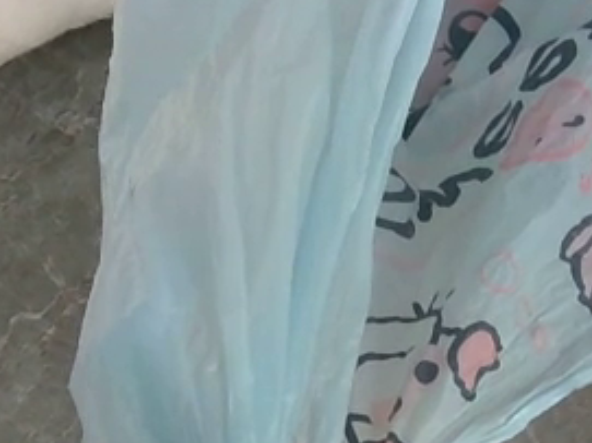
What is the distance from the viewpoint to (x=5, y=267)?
32.1 cm

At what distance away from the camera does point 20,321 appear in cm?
31.8

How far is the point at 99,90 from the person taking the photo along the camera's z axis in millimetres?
341

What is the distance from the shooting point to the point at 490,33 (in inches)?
12.57

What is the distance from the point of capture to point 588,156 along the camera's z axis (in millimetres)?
291

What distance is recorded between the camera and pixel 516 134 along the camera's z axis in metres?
0.294

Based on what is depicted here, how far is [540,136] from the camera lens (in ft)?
0.957
